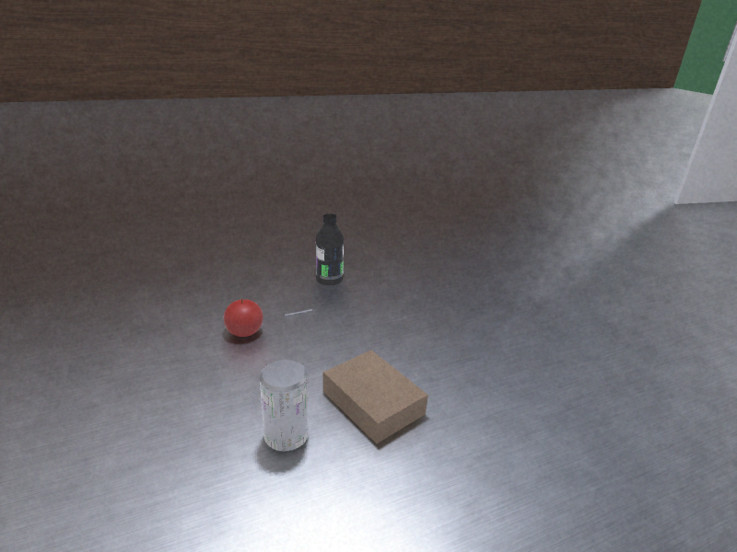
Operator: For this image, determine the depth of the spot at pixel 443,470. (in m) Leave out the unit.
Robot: 0.699
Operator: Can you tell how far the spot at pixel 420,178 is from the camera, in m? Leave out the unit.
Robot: 1.889
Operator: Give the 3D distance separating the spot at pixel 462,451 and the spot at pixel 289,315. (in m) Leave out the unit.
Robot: 0.460
